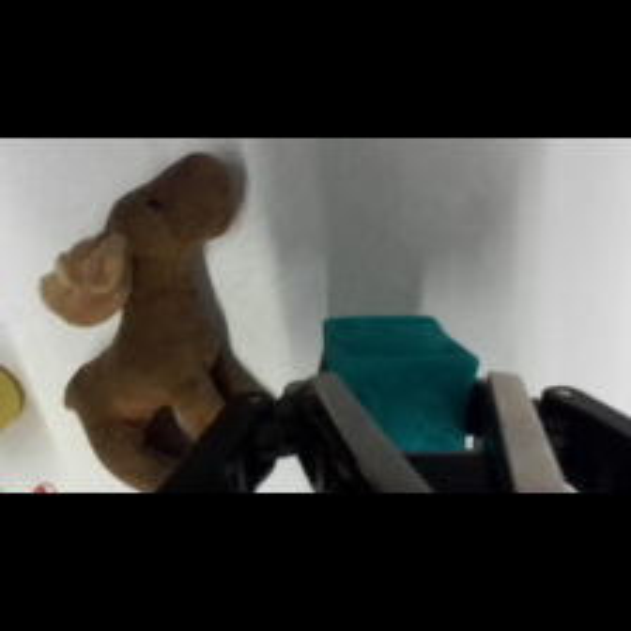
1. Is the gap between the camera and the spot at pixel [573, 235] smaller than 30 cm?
Yes
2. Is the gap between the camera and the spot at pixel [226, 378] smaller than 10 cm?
No
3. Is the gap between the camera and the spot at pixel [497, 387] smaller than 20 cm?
Yes
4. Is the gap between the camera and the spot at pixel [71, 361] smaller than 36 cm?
Yes
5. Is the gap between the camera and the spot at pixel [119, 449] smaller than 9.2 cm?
No
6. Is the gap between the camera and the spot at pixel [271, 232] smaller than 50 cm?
Yes
